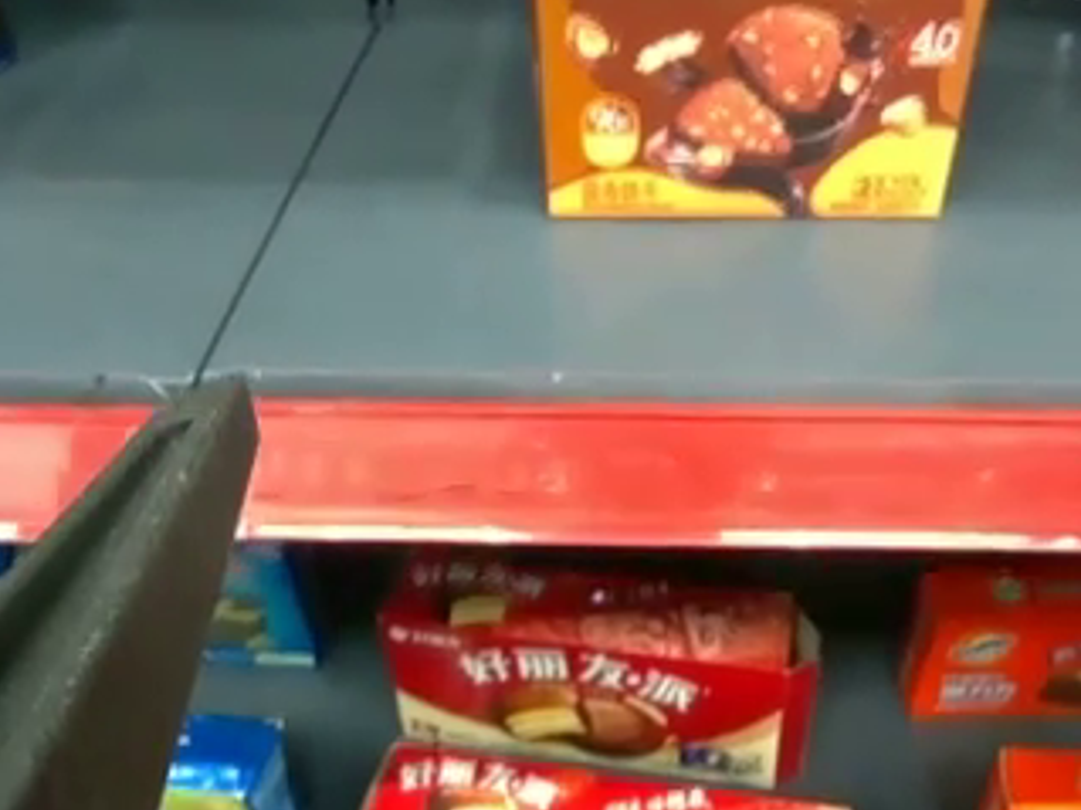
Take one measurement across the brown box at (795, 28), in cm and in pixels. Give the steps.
Physical size ≈ 13.6 cm
Opposite edges: (537, 28), (977, 28)
Size in the image = 977 - 537 = 440 px
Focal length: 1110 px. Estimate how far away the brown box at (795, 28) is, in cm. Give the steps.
Distance = focal length * physical size / size in the image = 1110 * 13.6 / 440 = 34.3 cm
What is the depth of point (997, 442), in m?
0.31
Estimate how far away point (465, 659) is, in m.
0.67
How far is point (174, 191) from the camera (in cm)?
41.3
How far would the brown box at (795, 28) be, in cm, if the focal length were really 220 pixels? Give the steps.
Distance = focal length * physical size / size in the image = 220 * 13.6 / 440 = 6.8 cm
